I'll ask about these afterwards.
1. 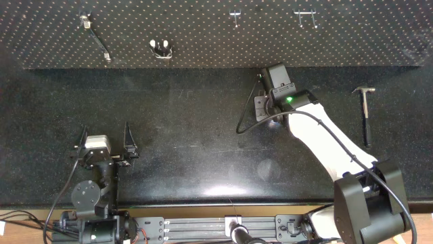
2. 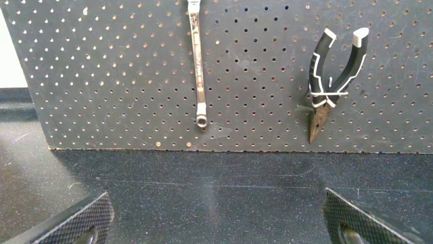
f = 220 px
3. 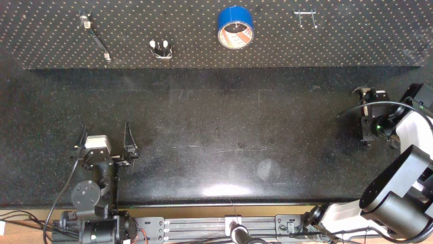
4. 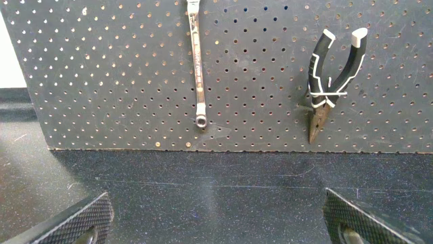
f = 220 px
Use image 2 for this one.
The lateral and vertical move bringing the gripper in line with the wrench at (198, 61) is 3.4 cm to the left and 1.3 cm up.
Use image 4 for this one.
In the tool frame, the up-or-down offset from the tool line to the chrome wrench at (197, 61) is 1.3 cm up.
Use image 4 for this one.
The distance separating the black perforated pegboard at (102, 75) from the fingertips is 31.3 cm.
